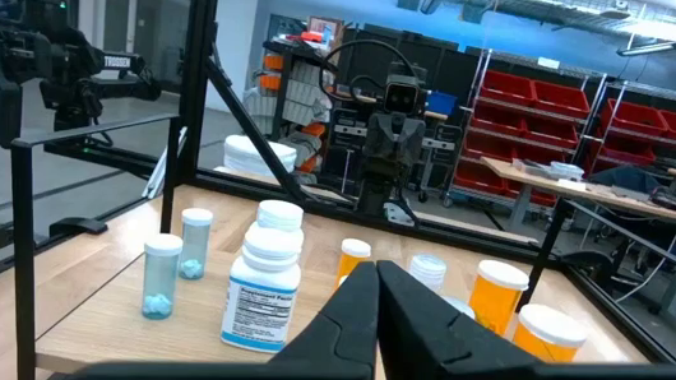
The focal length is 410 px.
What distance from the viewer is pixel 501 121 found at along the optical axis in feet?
14.336

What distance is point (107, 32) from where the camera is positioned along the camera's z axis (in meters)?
4.259

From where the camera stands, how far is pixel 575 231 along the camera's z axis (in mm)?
3766

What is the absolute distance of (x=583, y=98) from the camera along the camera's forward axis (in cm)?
430.9

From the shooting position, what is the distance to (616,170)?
307.3 cm

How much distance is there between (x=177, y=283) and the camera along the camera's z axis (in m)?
0.363

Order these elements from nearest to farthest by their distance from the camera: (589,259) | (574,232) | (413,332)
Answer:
(413,332) < (589,259) < (574,232)

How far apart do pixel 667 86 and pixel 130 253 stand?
5.724 metres

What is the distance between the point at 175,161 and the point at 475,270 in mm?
491

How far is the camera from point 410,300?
0.080 m

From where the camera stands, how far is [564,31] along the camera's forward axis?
4537mm

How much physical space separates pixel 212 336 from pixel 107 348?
70mm

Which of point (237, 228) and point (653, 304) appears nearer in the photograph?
point (237, 228)

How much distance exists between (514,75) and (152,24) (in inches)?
147.74

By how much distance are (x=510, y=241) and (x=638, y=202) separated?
7.970 ft

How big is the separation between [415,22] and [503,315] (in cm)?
470.1

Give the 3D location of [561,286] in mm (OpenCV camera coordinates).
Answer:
(375, 162, 685)

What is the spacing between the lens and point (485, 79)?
14.218 ft

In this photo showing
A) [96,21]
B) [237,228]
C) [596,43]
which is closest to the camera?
[237,228]

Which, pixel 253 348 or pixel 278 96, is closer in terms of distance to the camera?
pixel 253 348

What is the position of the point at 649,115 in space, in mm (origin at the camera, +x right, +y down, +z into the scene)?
(3207, -766, 4266)

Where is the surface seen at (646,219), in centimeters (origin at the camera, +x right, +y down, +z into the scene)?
(206.7, 20.2, 275.5)

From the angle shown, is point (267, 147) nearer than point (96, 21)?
Yes
